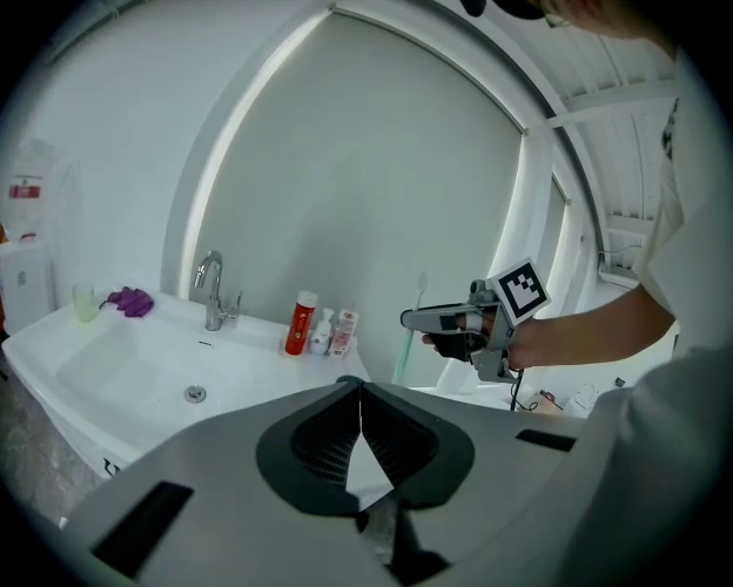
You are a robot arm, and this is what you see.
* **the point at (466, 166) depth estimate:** 78 centimetres
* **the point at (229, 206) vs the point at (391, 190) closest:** The point at (229, 206)
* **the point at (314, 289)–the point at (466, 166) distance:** 104 centimetres
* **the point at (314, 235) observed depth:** 68 centimetres
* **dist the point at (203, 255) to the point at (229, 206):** 23 centimetres
